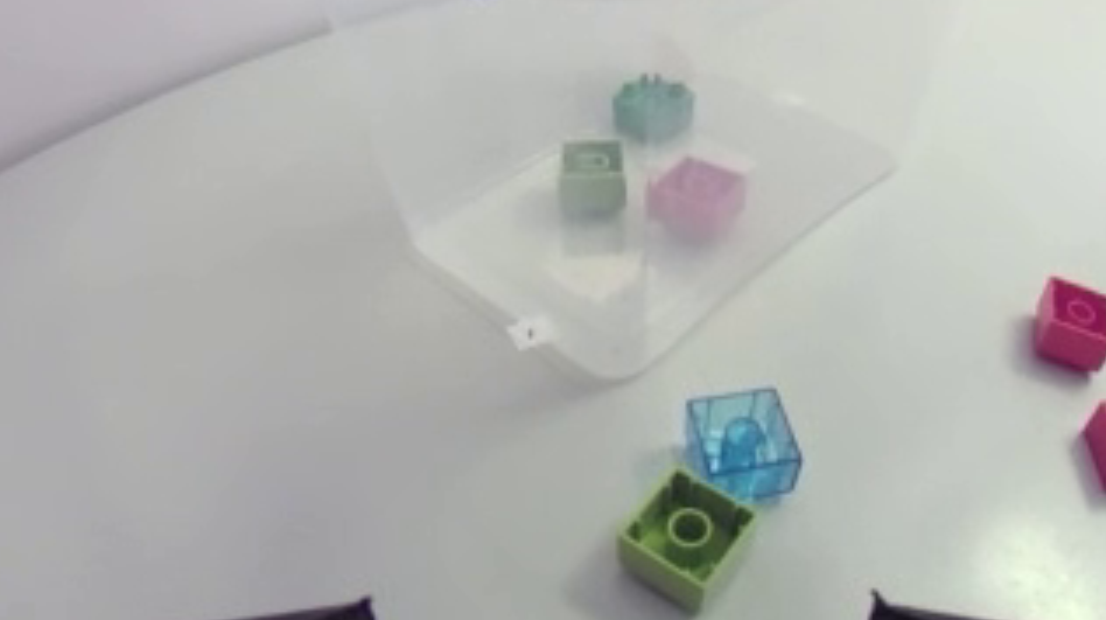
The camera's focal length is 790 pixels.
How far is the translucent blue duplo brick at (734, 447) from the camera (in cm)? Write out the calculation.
Physical size ≈ 3.6 cm
Edges: (691, 454), (795, 439)
Size in pixels = √((795 - 691)² + (454 - 439)²) = 105 px
Depth = focal length × physical size / size in pixels = 790 × 3.6 / 105 = 27.1 cm
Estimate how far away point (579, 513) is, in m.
0.267
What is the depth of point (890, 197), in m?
0.376
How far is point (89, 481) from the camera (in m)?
0.275
